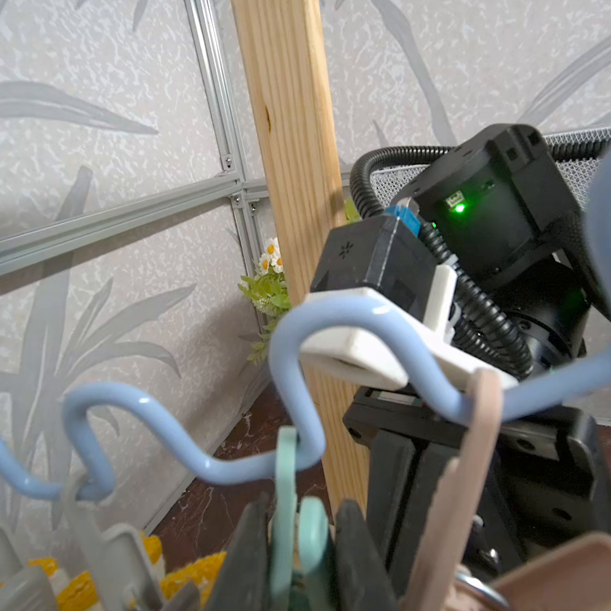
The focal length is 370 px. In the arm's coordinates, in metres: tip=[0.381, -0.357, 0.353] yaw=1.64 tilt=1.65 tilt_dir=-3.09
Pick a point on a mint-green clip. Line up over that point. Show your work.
Mint-green clip: at (285, 497)
Going straight down, the gripper lands at: (305, 521)
Offset right in the image ~ 0.000 m
Offset up in the image ~ -0.011 m (measured parallel to the ground, though from here the point appears above the landing spot)
Image right, in the arm's axes = (cos(yaw), sin(yaw)) = (cos(1.64), sin(1.64)) = (-0.069, 0.998)
Image up, in the arm's axes = (-sin(yaw), cos(yaw)) = (-0.998, -0.069)
Move = offset right * image right + offset up * image up = 0.000 * (-0.069, 0.998) + (-0.011) * (-0.998, -0.069) = (0.011, 0.001) m
Target = tip + move = (0.381, -0.357) + (0.011, 0.001) = (0.392, -0.356) m
Distance to move = sqrt(0.011**2 + 0.001**2) = 0.011 m
Lined up before moving (within 0.02 m)? 0.011 < 0.02, so yes
